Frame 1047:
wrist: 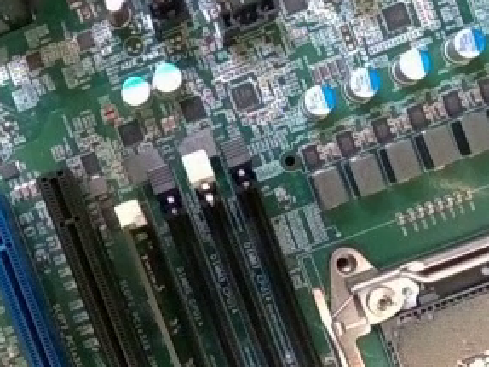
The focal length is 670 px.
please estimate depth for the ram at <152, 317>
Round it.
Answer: roughly 19 centimetres
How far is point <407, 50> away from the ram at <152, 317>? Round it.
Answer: roughly 10 centimetres
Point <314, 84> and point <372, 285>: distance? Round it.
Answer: roughly 6 centimetres
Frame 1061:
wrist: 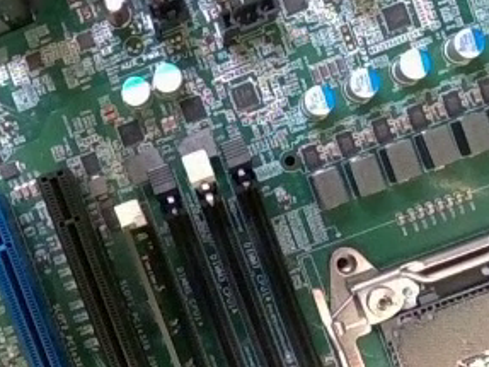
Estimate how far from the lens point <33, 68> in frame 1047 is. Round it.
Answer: roughly 19 centimetres
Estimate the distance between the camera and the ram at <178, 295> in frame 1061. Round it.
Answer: roughly 19 centimetres
